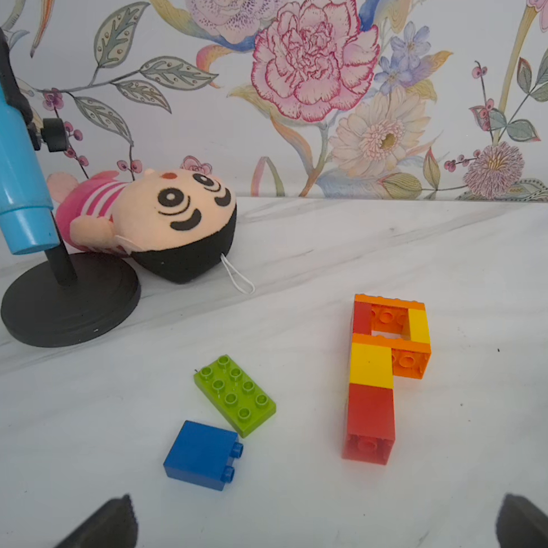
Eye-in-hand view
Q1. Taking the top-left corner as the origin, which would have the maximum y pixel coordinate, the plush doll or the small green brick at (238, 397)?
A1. The small green brick.

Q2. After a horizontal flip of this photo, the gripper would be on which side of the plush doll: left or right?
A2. Left.

